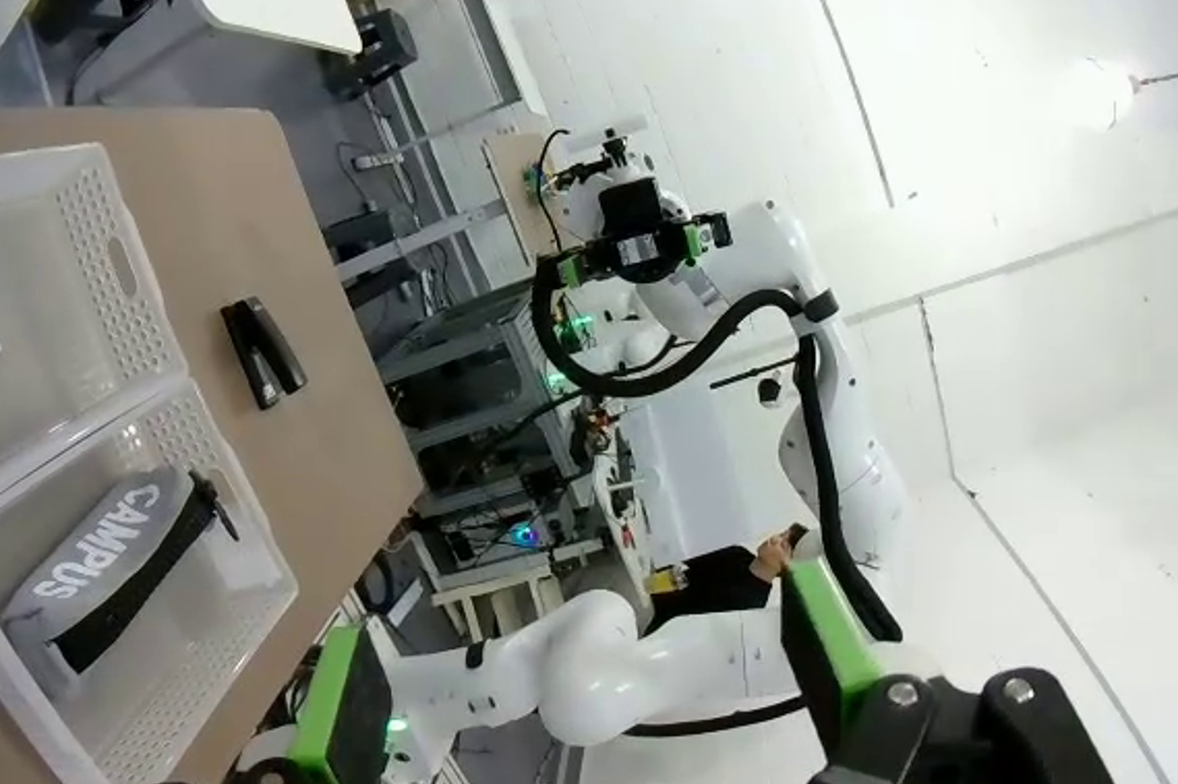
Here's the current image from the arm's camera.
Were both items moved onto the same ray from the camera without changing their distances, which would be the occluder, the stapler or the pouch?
the pouch
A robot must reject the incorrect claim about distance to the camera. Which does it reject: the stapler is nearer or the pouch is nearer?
the stapler is nearer
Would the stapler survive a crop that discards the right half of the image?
yes
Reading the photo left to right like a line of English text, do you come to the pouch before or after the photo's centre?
before
